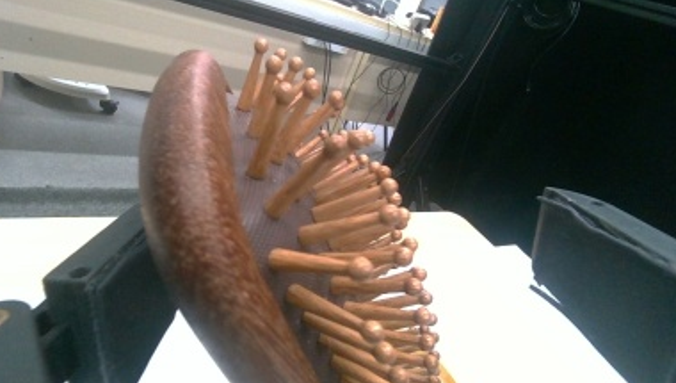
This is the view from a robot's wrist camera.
Query: How much extra depth does the spot at pixel column 443, row 98 have over the spot at pixel column 639, row 177? Reply in plain English.
Result: Depth difference is 0.26 m.
Query: How far is the spot at pixel column 443, row 98 from the spot at pixel column 639, row 177? Reply in plain English.
Result: ~0.60 m
Query: How far does the spot at pixel column 358, row 72 lie from the point of view of this shot? Reply in plain English.
Result: Looks like 1.49 m.
Query: What's the camera depth reading for the spot at pixel column 468, row 15? Reply in plain English.
Result: I'd estimate 1.22 m.
Query: Depth check: is the spot at pixel column 515, row 205 in front of the spot at pixel column 207, row 31 from the camera's point of view?
Result: No.
Query: Estimate the distance from the camera to the spot at pixel column 431, row 68. Reply in plain English.
Result: 1.25 m from the camera.
Query: Please give distance of the spot at pixel column 358, row 72 from the spot at pixel column 431, row 68. Reply in plain English.
Result: Approximately 0.34 m.
